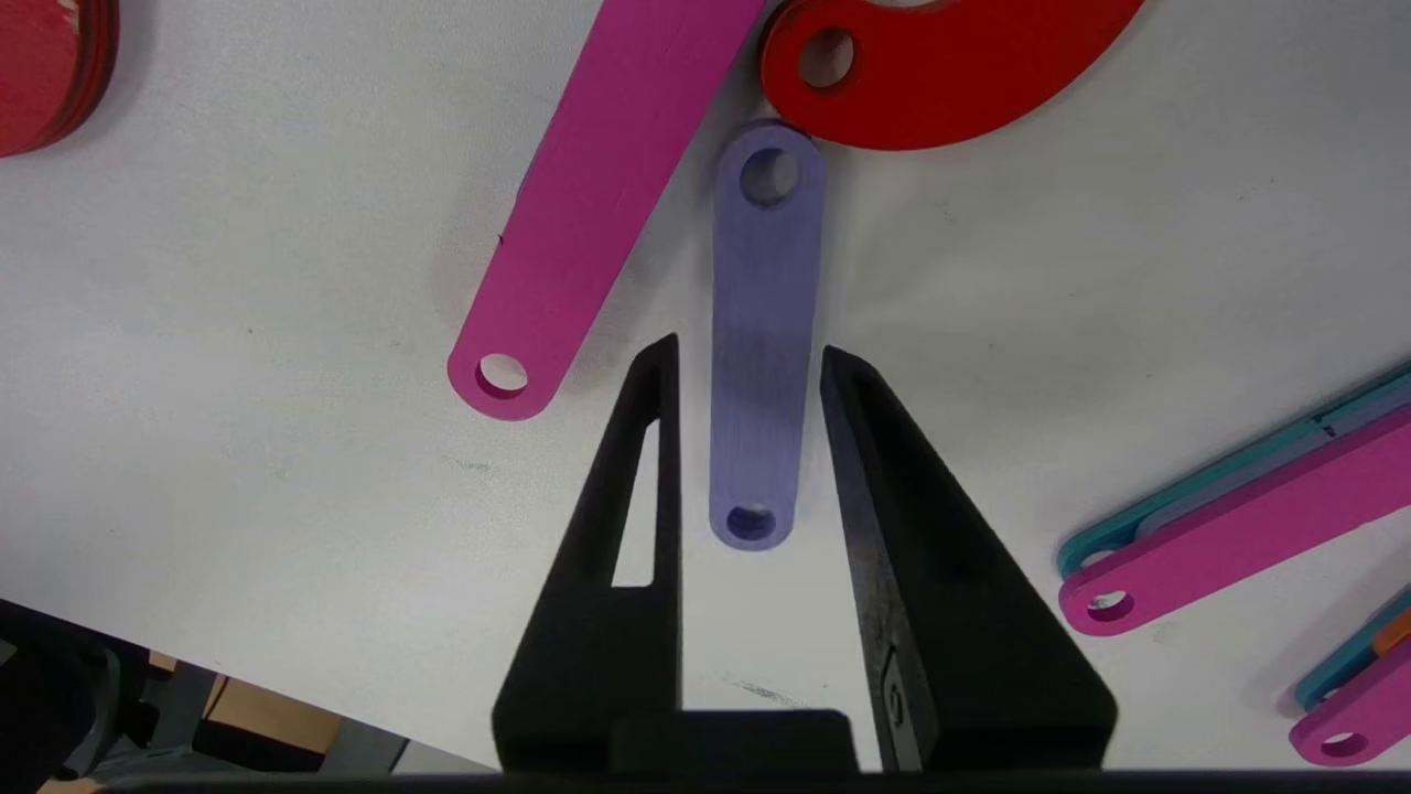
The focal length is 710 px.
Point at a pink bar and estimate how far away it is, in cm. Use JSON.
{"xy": [601, 208], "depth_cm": 11.3}
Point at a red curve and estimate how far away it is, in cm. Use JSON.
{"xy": [948, 66], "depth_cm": 10.4}
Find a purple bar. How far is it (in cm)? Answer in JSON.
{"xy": [761, 331], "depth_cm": 12.7}
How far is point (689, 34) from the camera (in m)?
0.100
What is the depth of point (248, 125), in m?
0.121
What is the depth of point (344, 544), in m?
0.169
